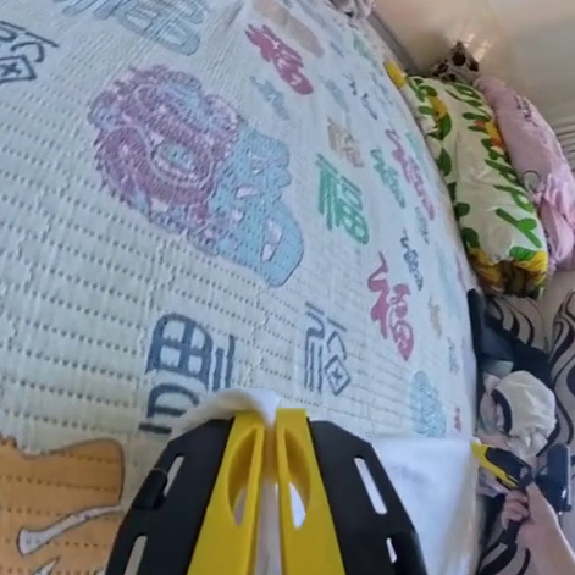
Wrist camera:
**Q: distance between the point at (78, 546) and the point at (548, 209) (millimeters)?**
1428 mm

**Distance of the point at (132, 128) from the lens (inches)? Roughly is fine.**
8 in

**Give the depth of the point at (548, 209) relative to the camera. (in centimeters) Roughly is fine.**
103 cm

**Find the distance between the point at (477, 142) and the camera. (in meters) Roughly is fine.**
1.07 m

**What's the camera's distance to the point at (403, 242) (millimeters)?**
479 mm

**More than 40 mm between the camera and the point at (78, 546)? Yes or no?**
yes

